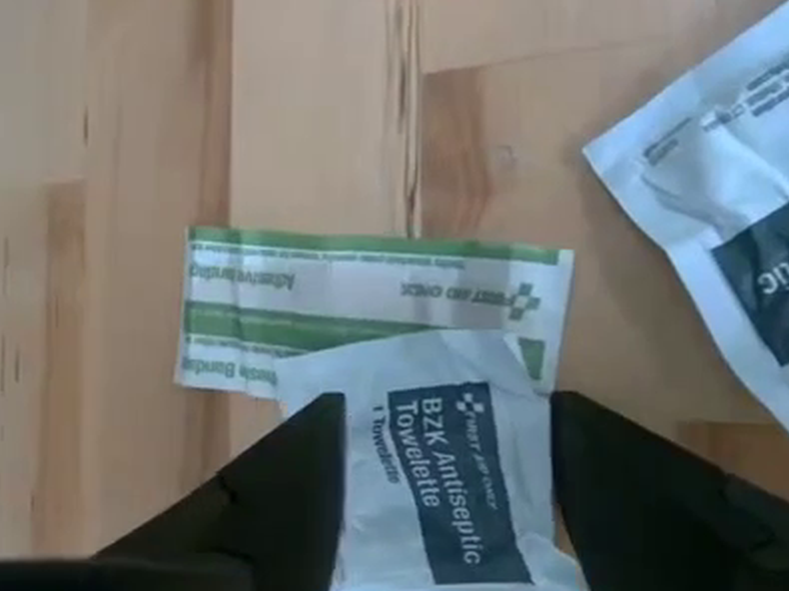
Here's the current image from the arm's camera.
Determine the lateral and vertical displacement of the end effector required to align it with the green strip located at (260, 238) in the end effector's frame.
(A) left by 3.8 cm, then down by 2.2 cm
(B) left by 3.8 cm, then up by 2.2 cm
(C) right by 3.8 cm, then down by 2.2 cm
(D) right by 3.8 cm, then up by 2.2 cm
(B) left by 3.8 cm, then up by 2.2 cm
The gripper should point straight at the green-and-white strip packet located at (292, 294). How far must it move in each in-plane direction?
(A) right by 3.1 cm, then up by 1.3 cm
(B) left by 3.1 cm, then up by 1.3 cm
(B) left by 3.1 cm, then up by 1.3 cm
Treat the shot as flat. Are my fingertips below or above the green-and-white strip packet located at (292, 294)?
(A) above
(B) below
(B) below
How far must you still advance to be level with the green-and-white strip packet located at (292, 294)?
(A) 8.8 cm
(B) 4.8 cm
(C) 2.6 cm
(C) 2.6 cm
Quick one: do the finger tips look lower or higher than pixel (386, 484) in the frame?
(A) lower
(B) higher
(B) higher
